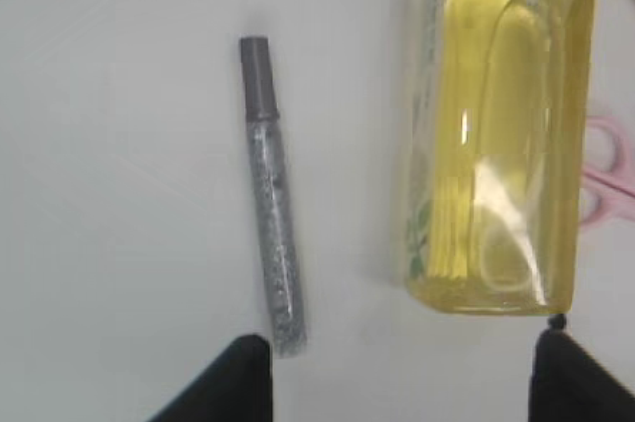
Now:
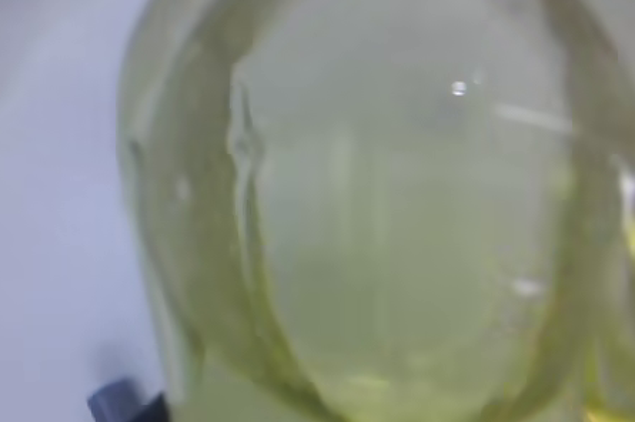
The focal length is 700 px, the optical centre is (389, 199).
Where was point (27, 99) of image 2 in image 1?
out of view
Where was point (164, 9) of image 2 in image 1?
out of view
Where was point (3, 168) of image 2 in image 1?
out of view
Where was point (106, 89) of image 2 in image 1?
out of view
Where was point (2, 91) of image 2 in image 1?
out of view
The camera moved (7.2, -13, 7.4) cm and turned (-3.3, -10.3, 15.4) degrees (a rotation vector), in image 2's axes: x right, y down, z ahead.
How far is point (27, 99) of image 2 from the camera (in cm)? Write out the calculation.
Match in image 1: out of view, so can't triangulate
Depth ≈ 21.7 cm
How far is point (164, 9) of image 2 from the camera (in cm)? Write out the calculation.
Match in image 1: out of view, so can't triangulate
Depth ≈ 21.4 cm
